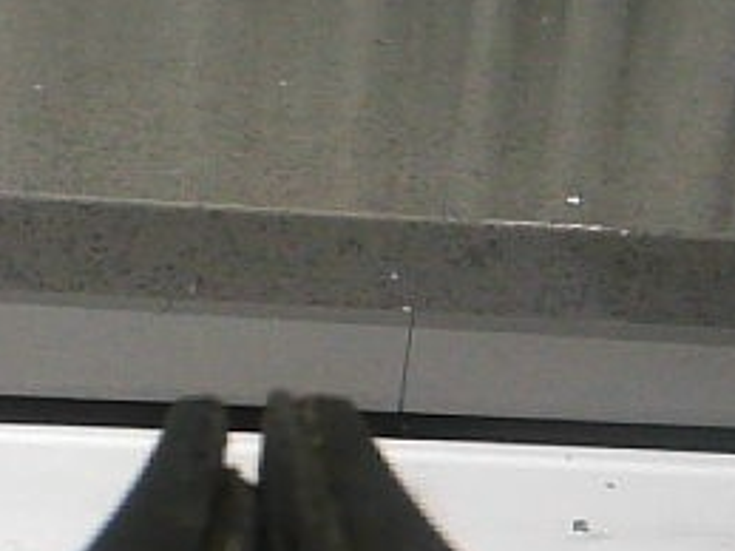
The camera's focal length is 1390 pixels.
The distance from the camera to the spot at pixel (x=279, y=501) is 10.5 centimetres.
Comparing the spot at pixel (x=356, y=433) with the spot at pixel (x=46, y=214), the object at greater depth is the spot at pixel (x=46, y=214).
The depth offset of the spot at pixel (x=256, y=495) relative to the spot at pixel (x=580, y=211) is -45.0 centimetres.
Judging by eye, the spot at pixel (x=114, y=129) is 60.4 centimetres from the camera.
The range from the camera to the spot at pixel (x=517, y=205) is 56.2 centimetres.
